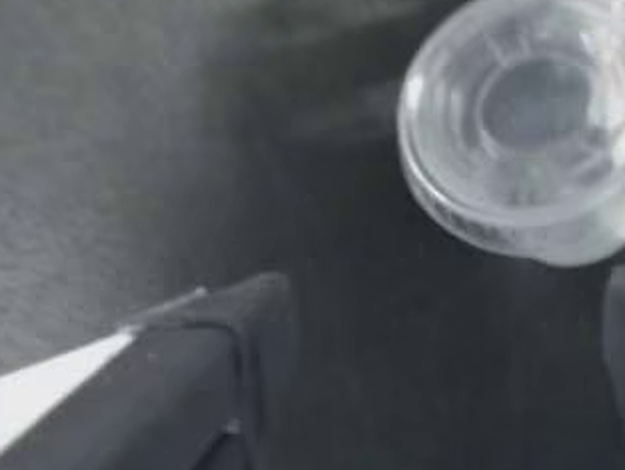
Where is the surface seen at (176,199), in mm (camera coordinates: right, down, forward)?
(-26, -7, 247)

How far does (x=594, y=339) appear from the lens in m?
0.21

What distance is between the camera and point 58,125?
26.5 centimetres

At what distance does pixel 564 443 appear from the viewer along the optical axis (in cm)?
20.1

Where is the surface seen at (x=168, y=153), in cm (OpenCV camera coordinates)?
(-2.8, -1.6, 25.3)

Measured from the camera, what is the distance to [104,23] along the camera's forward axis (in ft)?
0.90

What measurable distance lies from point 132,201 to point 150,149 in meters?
0.01

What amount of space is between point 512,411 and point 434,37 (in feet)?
0.24

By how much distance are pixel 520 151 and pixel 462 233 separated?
1.7 cm

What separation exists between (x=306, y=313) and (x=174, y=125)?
5.2 cm

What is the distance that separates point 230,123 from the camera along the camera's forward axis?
0.822 feet

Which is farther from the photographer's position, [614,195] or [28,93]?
[28,93]

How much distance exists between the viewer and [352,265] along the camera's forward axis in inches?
8.97

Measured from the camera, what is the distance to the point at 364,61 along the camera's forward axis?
245mm

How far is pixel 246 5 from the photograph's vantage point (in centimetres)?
26.2

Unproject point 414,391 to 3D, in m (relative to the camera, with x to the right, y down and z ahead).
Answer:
(0.017, 0.026, 0.213)

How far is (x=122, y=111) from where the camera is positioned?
0.857 ft

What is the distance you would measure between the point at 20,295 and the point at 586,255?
0.359 feet

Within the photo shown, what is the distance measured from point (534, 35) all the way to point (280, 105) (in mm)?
51
